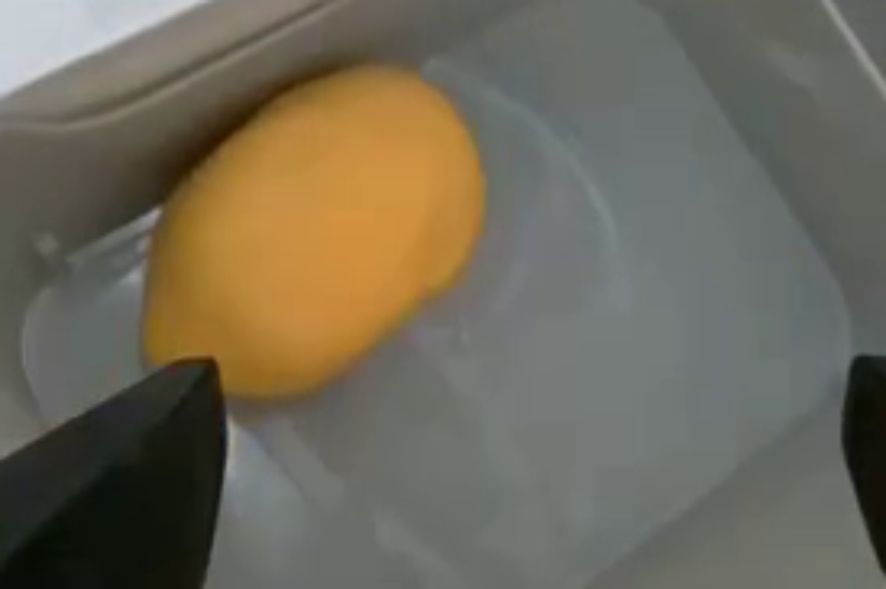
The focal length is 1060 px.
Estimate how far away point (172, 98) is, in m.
0.187
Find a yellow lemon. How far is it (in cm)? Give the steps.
Location: (315, 234)
Endpoints: (158, 364), (457, 111)
Span in pixels = sqrt((457 - 158)^2 + (364 - 111)^2) = 392 px
Physical span: about 7.7 cm
Depth = focal length * physical span / span in pixels = 1060 * 7.7 / 392 = 20.8 cm
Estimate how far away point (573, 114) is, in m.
0.265
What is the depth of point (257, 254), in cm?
19.2
